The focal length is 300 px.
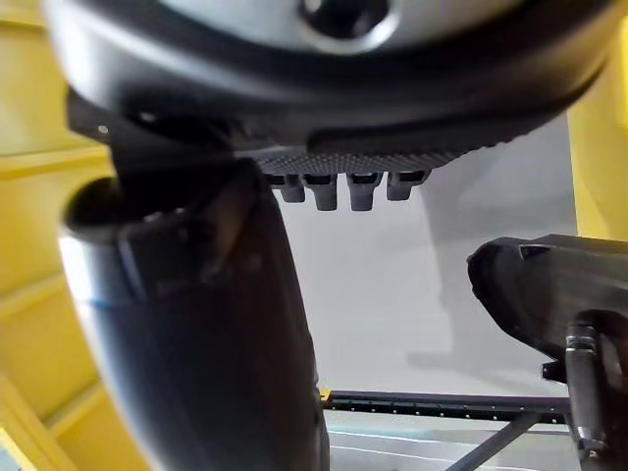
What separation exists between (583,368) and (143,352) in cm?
27.1

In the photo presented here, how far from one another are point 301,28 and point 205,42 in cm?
1.8

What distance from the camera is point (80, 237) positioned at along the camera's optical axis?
0.043 meters

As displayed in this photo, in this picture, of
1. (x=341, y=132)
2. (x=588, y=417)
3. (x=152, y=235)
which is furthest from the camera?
(x=588, y=417)

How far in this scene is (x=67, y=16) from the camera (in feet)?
0.161

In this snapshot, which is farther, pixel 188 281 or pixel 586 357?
pixel 586 357

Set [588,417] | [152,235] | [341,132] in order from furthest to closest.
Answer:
[588,417] > [341,132] > [152,235]

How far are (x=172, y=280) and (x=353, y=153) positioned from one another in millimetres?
51

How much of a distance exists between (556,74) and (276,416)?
0.307ft

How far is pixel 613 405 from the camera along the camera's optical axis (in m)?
0.181

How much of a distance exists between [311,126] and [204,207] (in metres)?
0.031

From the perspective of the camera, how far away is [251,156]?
6.9 cm

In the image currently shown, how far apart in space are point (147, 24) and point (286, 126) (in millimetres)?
29

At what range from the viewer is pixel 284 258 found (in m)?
0.064

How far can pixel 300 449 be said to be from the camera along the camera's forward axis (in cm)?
8.3

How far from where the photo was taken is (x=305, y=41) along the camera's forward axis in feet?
0.177

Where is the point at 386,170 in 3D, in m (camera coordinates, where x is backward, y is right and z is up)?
(-0.094, 0.021, 0.024)

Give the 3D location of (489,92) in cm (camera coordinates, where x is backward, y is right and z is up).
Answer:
(-5.7, 3.3, 3.0)

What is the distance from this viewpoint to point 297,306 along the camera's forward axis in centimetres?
6.9

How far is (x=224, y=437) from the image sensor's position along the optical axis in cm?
6.4

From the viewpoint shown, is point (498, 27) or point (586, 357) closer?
point (498, 27)

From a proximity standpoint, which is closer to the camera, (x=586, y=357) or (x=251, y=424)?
(x=251, y=424)

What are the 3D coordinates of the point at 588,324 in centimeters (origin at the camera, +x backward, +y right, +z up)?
(-22.1, 20.1, -5.9)
